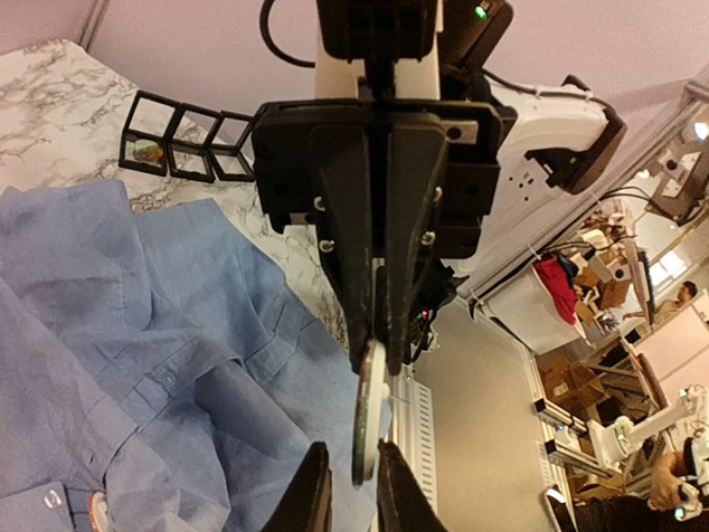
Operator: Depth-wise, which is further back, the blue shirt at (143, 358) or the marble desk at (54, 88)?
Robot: The marble desk.
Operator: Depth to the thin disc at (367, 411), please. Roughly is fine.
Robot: Around 83 mm.
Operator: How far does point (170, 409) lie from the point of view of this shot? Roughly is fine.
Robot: Around 275 mm.
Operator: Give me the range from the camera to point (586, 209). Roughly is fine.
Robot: Around 701 mm.
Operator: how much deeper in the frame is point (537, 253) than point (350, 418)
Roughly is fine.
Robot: Around 368 mm.
